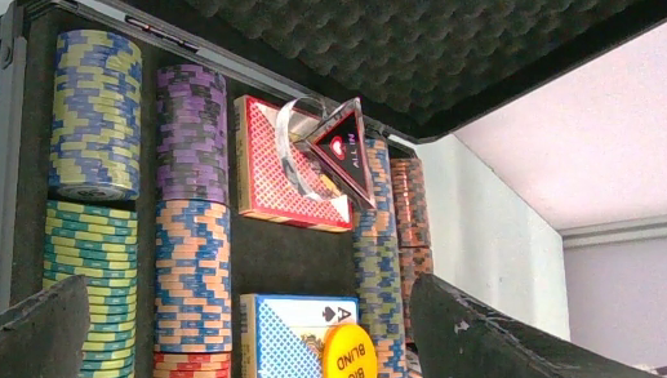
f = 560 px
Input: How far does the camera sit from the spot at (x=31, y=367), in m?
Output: The spot at (x=31, y=367) sits about 0.100m away.
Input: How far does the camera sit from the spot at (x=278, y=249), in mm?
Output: Roughly 303mm from the viewpoint.
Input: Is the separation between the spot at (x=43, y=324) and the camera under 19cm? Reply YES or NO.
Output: YES
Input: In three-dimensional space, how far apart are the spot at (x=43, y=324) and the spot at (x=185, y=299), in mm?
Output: Just about 126mm.
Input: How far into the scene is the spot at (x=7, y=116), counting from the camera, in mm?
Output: Close to 199mm.
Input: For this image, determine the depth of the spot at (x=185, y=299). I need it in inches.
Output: Roughly 9.1in from the viewpoint.
